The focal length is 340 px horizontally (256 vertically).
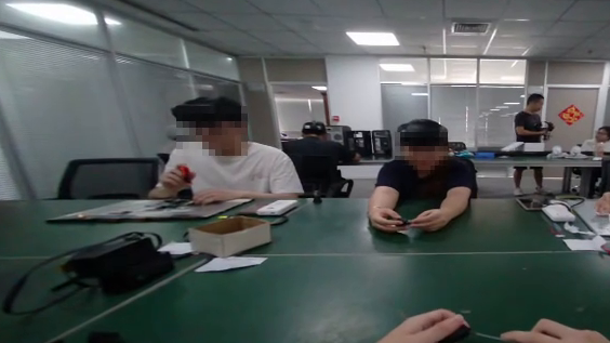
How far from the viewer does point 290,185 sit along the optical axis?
1718mm

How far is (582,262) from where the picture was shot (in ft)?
2.566

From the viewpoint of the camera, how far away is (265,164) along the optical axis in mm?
1726

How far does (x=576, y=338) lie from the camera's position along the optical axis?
0.250 meters

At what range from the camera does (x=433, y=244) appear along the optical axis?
0.846 m

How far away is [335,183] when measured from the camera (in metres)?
3.003

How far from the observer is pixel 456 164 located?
1170 mm

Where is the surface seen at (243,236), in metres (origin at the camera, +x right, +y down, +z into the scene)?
(-0.125, 0.191, 0.862)

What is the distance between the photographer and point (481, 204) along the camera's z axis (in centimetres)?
119.3

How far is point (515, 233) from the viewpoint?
0.897 metres
